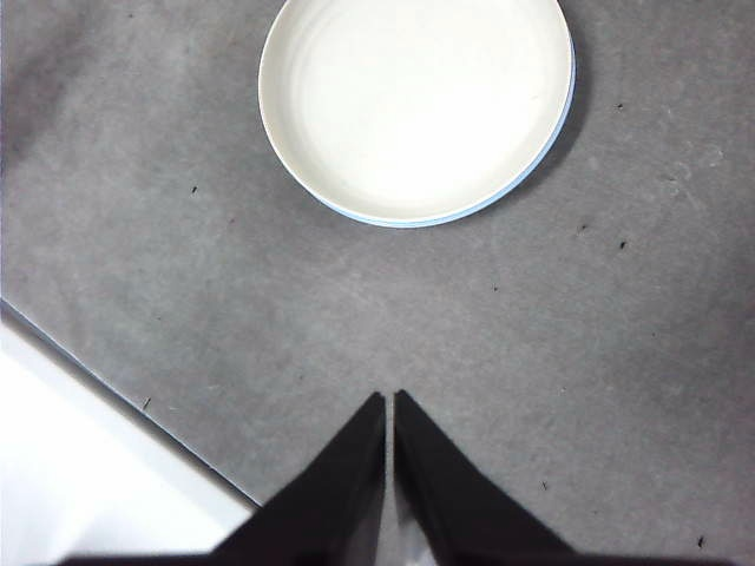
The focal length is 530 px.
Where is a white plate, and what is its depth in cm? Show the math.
Location: (415, 105)
Edges: (261, 114), (566, 114)
Size in the image = 566 − 261 = 305 px
Real size ≈ 20.3 cm
Distance = focal length × real size ÷ size in the image = 530 × 20.3 ÷ 305 = 35.3 cm
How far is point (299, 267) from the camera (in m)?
0.368
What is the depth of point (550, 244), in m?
0.328
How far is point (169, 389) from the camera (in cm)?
37.0
